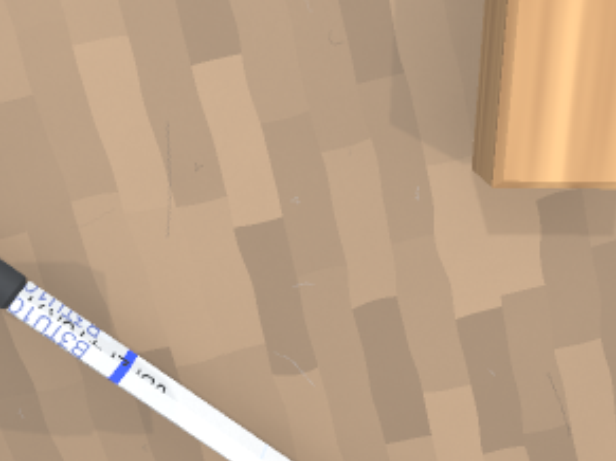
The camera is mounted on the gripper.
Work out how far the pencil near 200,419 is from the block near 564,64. Approx. 9.1 centimetres.
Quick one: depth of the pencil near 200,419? Approx. 16.5 centimetres.
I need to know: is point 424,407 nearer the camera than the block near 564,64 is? Nope.
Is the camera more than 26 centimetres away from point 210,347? Nope.
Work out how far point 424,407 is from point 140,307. Approx. 5.9 centimetres.
